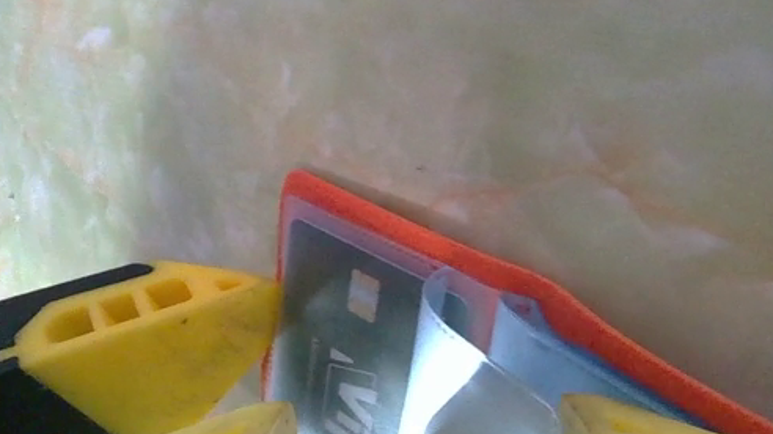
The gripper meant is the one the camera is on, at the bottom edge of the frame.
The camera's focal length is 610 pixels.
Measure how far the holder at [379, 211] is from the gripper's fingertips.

59 millimetres

